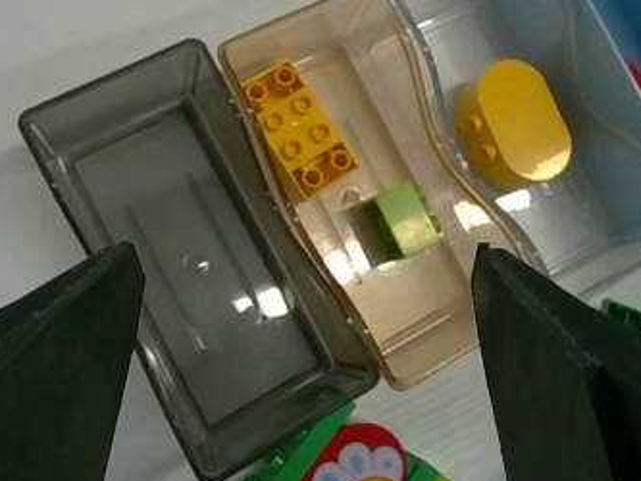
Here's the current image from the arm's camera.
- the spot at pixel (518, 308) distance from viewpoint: 115mm
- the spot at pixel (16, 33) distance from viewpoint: 355mm
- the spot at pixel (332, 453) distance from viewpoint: 331mm
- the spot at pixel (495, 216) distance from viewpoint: 332mm
